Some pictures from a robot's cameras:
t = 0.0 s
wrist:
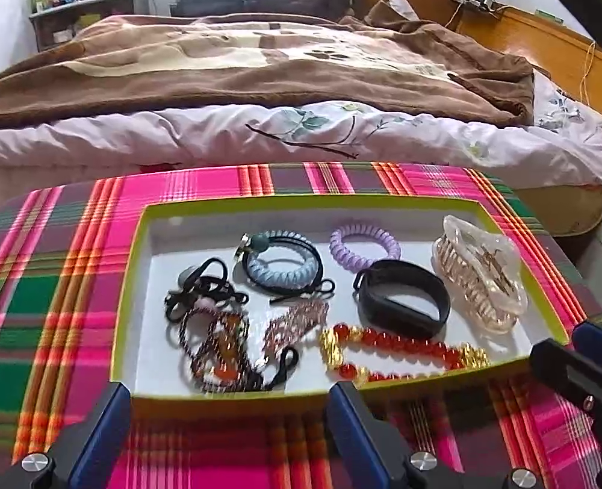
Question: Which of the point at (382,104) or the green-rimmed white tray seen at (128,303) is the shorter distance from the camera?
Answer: green-rimmed white tray seen at (128,303)

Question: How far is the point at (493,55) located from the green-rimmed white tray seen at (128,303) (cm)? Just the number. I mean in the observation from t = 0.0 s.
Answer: 157.6

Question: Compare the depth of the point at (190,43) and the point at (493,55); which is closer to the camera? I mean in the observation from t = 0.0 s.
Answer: point at (190,43)

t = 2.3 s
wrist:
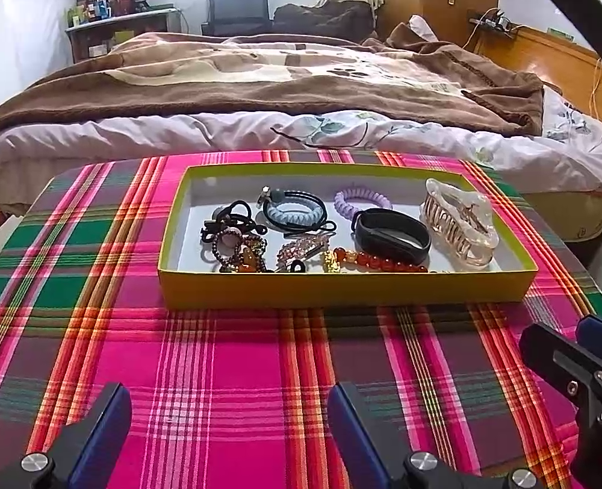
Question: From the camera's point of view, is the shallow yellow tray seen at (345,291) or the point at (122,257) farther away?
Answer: point at (122,257)

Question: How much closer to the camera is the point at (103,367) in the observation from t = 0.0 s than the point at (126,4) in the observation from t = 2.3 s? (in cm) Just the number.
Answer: 189.2

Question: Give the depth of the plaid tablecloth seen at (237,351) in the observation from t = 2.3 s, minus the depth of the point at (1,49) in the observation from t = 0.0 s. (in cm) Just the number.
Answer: -113.2

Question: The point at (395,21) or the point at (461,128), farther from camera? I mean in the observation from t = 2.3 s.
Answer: point at (395,21)

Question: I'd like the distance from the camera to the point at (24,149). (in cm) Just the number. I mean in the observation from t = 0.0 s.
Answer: 49.1

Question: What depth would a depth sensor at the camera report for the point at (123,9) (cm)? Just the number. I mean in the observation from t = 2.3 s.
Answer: 207.6

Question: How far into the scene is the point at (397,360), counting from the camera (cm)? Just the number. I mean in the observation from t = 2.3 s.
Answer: 21.4

